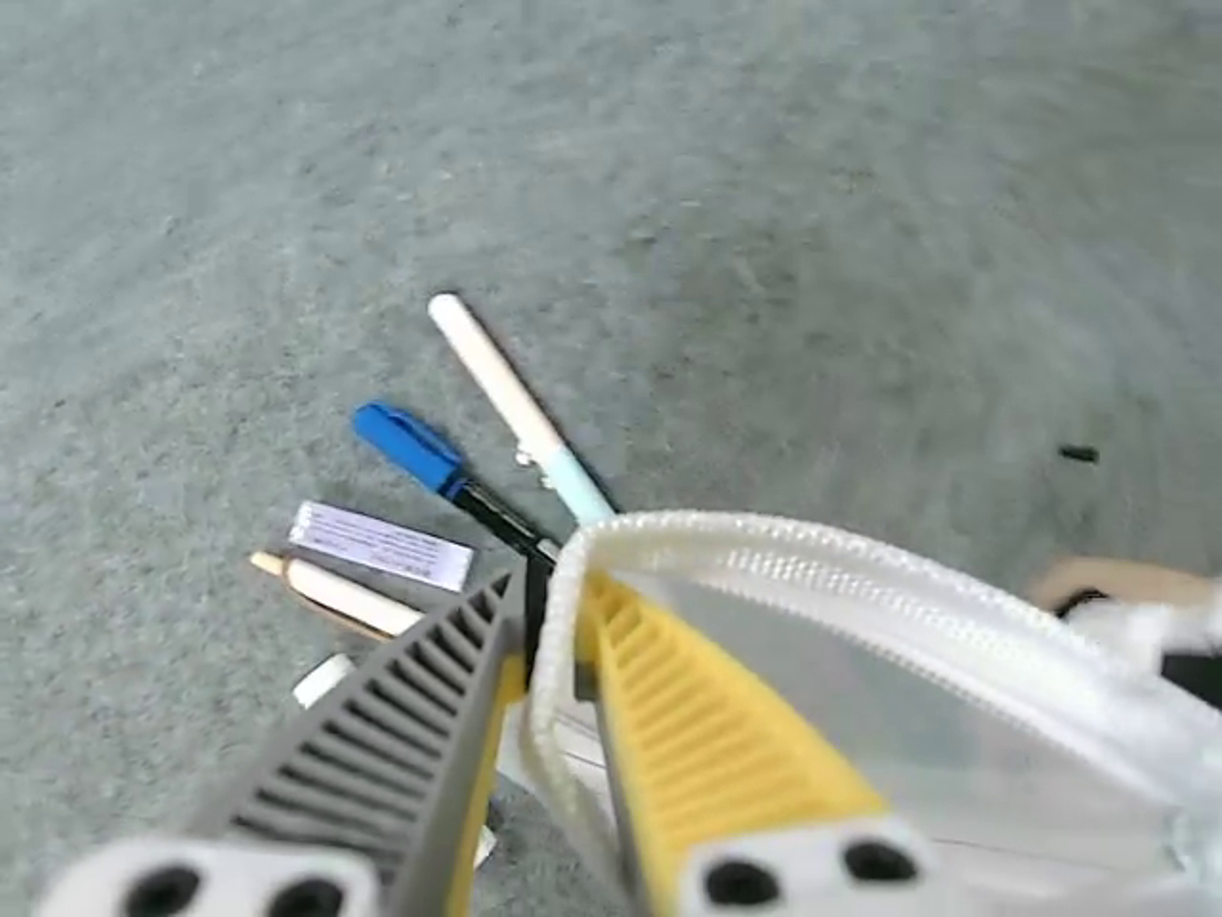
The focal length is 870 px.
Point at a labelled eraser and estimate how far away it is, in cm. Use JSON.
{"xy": [382, 547], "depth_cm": 28.3}
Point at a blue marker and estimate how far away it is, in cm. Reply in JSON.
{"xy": [424, 455], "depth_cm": 28.3}
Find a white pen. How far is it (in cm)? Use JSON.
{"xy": [501, 398], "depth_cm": 29.3}
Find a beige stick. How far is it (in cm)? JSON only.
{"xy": [329, 593], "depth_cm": 27.9}
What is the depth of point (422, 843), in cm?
7.8
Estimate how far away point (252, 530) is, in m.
0.289
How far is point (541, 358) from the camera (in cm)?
29.8
